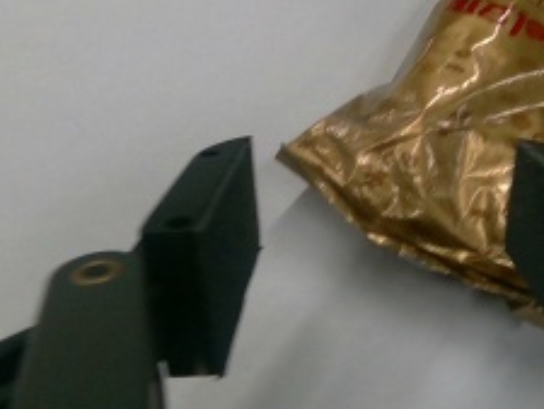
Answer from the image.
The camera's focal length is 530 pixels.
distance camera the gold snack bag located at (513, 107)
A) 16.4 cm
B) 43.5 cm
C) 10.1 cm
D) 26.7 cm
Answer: A)
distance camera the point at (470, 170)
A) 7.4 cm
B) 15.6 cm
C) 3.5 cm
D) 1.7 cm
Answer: B)
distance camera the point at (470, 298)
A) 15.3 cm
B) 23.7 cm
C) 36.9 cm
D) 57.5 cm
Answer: A)
